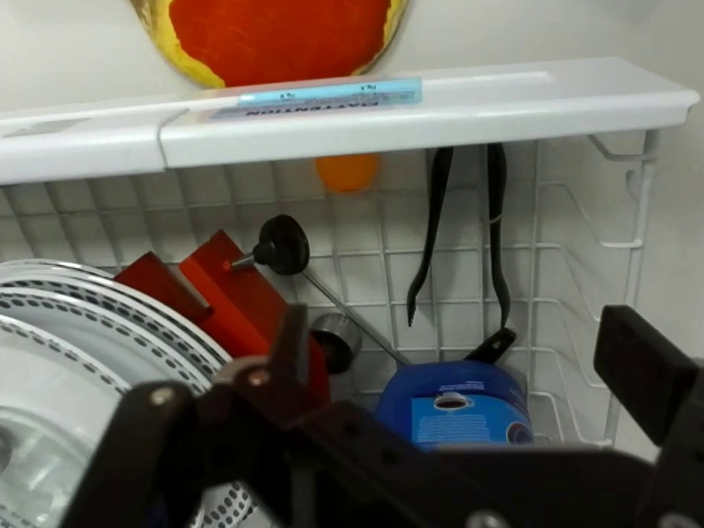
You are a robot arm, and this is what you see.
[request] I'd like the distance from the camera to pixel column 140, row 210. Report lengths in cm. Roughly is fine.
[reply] 40
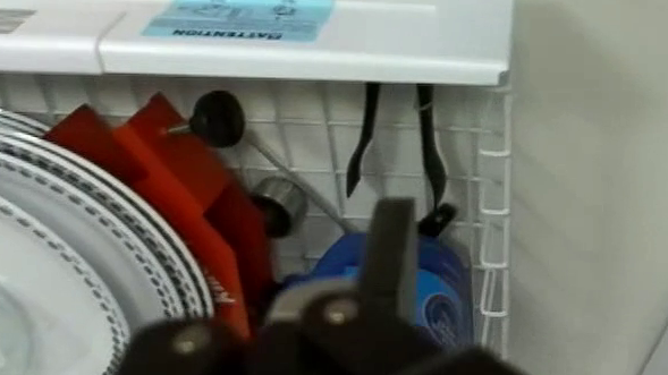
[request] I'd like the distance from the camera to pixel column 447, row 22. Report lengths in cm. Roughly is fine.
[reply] 46
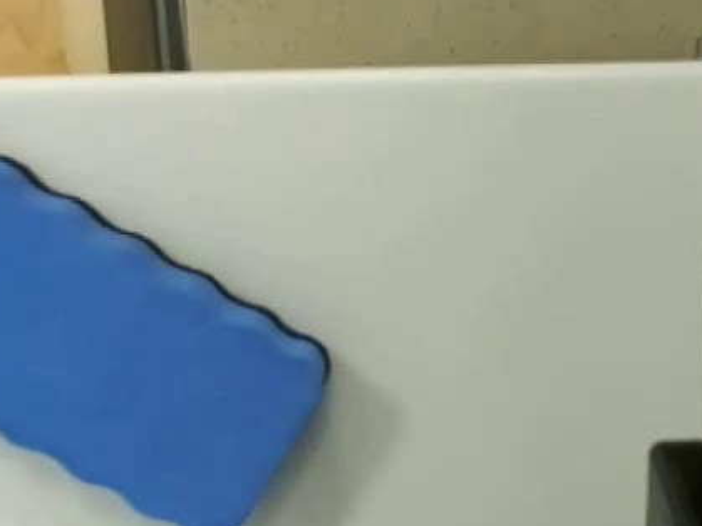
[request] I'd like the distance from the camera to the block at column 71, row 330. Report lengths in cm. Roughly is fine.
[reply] 28
